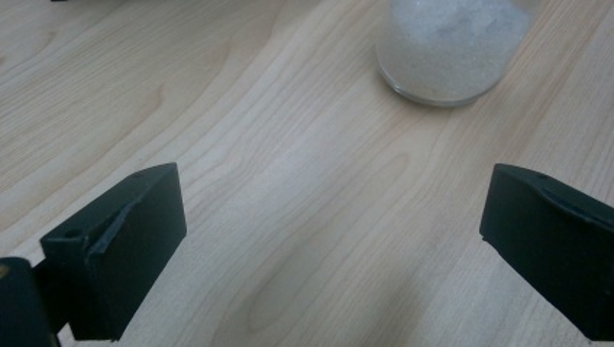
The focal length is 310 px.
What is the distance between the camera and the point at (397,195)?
5.9 in
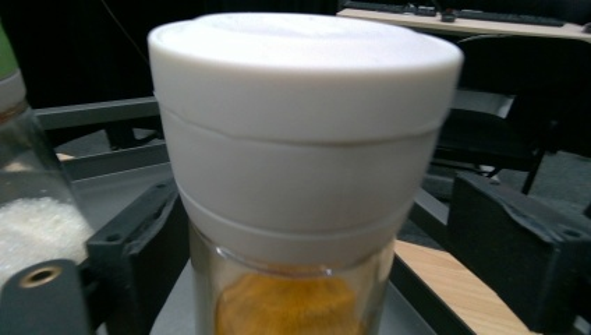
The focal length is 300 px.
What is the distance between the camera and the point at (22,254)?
4.5 in
